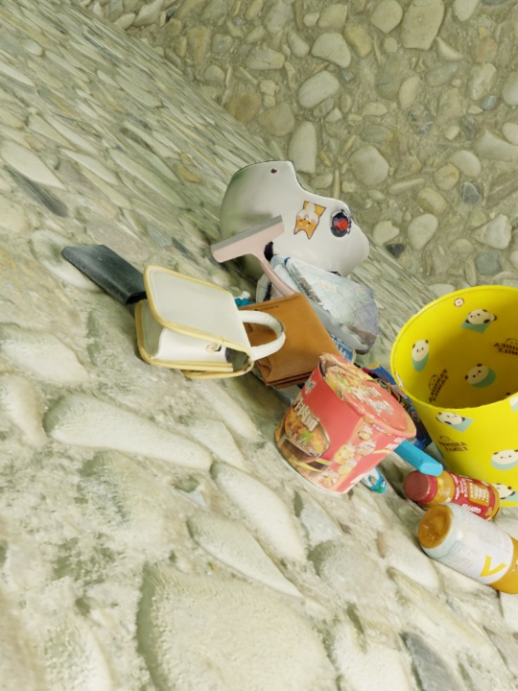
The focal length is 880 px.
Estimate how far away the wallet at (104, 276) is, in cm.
106.7
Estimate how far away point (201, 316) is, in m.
0.969
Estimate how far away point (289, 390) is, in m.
1.091
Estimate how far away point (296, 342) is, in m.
1.063
